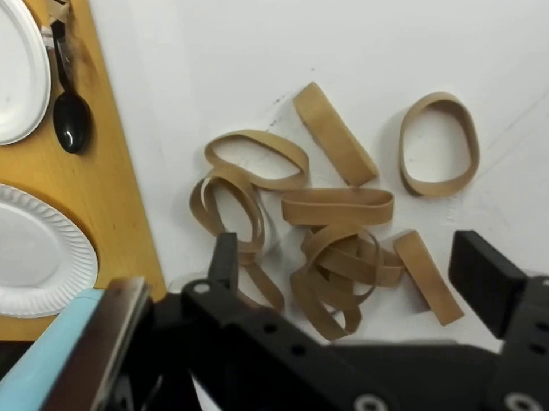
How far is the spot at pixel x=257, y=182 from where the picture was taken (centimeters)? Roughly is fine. about 22 cm
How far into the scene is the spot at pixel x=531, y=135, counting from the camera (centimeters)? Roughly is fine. about 19 cm
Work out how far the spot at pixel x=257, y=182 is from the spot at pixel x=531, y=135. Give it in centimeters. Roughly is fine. about 13 cm
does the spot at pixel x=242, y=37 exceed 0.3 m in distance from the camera no
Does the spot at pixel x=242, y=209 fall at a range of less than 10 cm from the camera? no
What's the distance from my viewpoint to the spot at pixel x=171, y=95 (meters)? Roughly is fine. about 0.21 m
